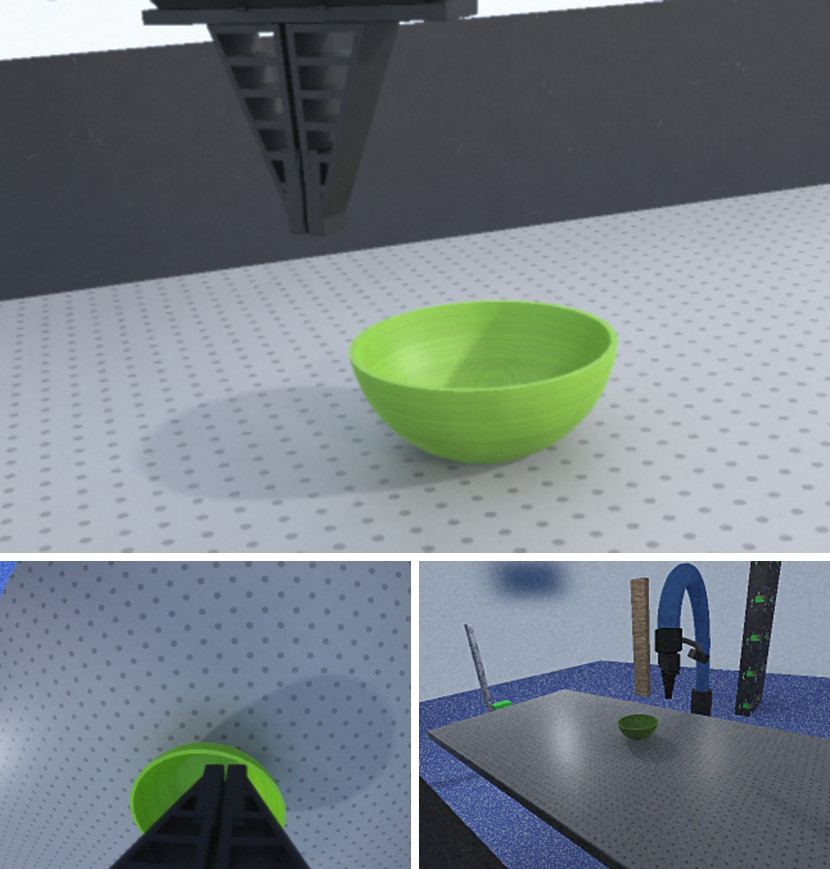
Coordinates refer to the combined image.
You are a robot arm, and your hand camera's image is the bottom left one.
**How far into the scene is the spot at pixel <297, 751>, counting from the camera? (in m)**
0.240 meters

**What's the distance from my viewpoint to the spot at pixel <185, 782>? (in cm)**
26.2 centimeters

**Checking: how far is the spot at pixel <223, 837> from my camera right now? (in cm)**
7.7 centimeters

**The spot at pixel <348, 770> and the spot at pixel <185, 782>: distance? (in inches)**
5.7 inches

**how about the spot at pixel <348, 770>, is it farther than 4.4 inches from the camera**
Yes

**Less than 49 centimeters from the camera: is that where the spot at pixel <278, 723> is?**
Yes

